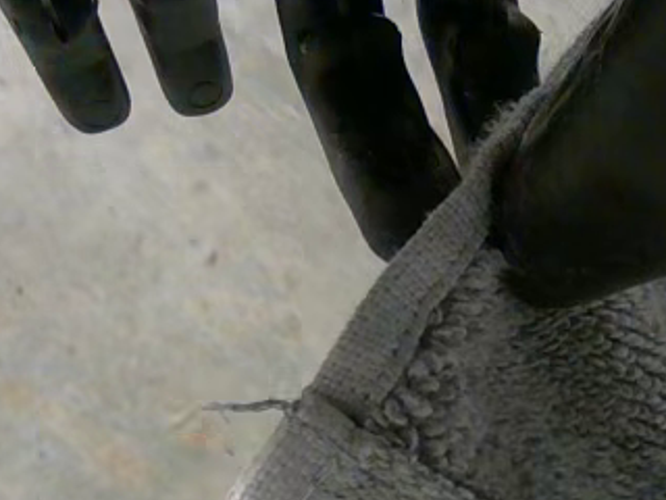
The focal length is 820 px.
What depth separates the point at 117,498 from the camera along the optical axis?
641 mm

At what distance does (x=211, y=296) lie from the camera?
68.9 cm

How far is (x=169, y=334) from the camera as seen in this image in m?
0.678

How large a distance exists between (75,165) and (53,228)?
5.5cm

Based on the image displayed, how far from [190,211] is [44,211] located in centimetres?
11.3

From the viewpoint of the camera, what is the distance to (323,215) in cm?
71.6

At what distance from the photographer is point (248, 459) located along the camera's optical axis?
65.8cm

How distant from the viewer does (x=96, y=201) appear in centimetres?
70.0

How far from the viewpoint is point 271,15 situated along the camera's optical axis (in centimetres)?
75.8

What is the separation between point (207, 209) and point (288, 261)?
0.261ft

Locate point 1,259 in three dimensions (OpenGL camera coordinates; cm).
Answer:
(-25.8, -1.0, -68.1)

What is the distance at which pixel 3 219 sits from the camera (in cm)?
68.9

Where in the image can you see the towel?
[602,461]

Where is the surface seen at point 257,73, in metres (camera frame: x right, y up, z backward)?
(-0.063, 0.151, -0.743)

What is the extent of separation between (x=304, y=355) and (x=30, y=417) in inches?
8.52
